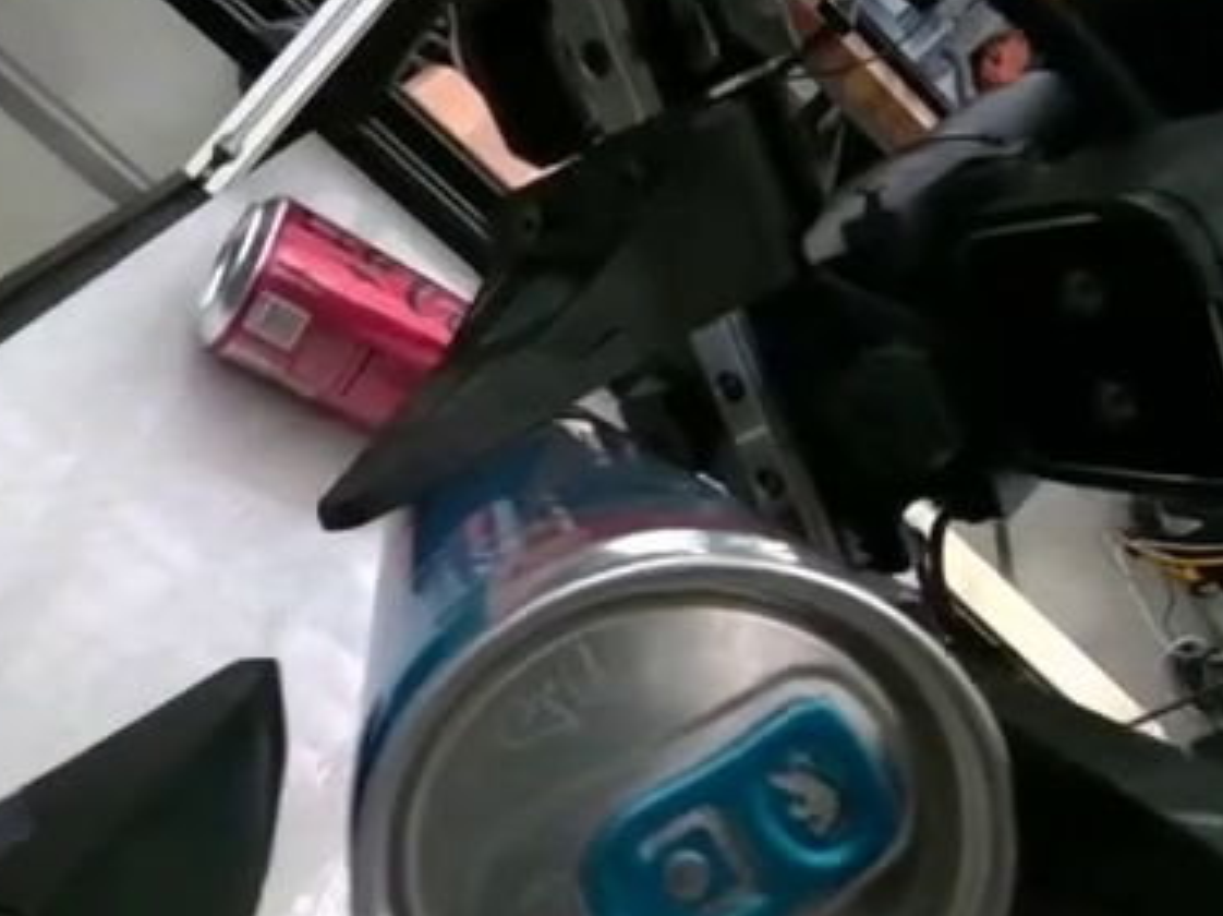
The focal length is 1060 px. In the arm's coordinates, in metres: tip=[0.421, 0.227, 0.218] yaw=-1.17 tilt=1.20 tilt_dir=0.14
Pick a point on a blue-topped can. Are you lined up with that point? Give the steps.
Blue-topped can: pixel (681, 819)
Where the gripper would land, going straight down: below the picture
Offset right in the picture ≈ -0.006 m
Offset up in the picture ≈ -0.022 m (measured in the arm's xy plane; from this camera angle, the point appears above the landing spot)
Picture right, in the arm's axes = (cos(yaw), sin(yaw)) = (cos(-1.17), sin(-1.17)) = (0.390, -0.921)
Picture up, in the arm's axes = (-sin(yaw), cos(yaw)) = (0.921, 0.390)
Move = offset right · picture right + offset up · picture up = -0.006 · (0.390, -0.921) + (-0.022) · (0.921, 0.390) = (-0.023, -0.003) m
Target = tip + move = (0.421, 0.227) + (-0.023, -0.003) = (0.398, 0.224) m
Length of the move = √((-0.023)² + (-0.003)²) = 0.023 m
Lined up (within 0.02 m)? 0.023 ≥ 0.02, so no
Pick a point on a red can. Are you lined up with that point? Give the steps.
Red can: pixel (325, 315)
Where the gripper would land, going straight down: below the picture
Offset right in the picture ≈ 0.019 m
Offset up in the picture ≈ 0.267 m
Picture right, in the arm's axes = (cos(yaw), sin(yaw)) = (cos(-1.17), sin(-1.17)) = (0.390, -0.921)
Picture up, in the arm's axes = (-sin(yaw), cos(yaw)) = (0.921, 0.390)
Move = offset right · picture right + offset up · picture up = 0.019 · (0.390, -0.921) + 0.267 · (0.921, 0.390) = (0.253, 0.087) m
Target = tip + move = (0.421, 0.227) + (0.253, 0.087) = (0.674, 0.314) m
Length of the move = √(0.253² + 0.087²) = 0.268 m
Lined up (within 0.02 m)? 0.268 ≥ 0.02, so no
